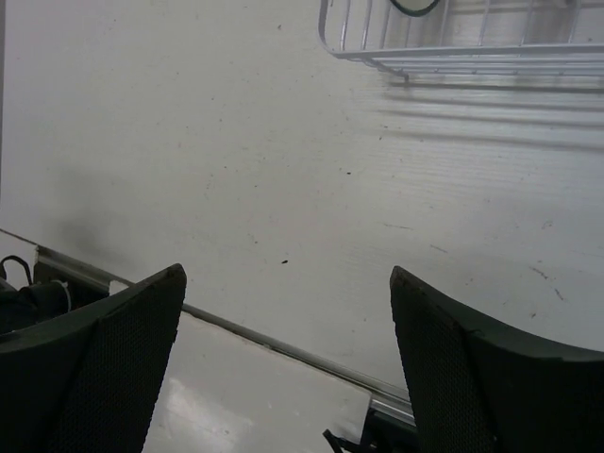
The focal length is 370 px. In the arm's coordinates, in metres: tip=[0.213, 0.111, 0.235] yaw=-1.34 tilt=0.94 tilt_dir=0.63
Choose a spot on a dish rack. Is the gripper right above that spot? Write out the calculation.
Dish rack: pixel (466, 37)
Where the gripper would land: (408, 240)
Gap right in the picture ≈ 0.047 m
Gap up in the picture ≈ 0.176 m
Picture right, in the arm's axes = (cos(yaw), sin(yaw)) = (cos(-1.34), sin(-1.34)) = (0.229, -0.973)
Picture up, in the arm's axes = (-sin(yaw), cos(yaw)) = (0.973, 0.229)
Move = gap right · picture right + gap up · picture up = 0.047 · (0.229, -0.973) + 0.176 · (0.973, 0.229) = (0.182, -0.005) m
New position = tip + move = (0.213, 0.111) + (0.182, -0.005) = (0.395, 0.106) m
Distance to move = √(0.182² + (-0.005)²) = 0.182 m
Lined up (within 0.02 m)? 0.182 ≥ 0.02, so no
